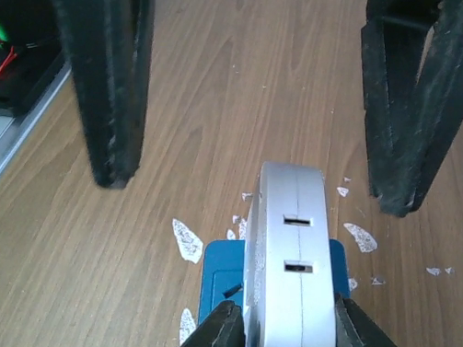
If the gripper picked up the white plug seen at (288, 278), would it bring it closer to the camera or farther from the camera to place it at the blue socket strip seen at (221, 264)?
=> farther
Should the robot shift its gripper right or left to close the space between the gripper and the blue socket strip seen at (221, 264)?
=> left
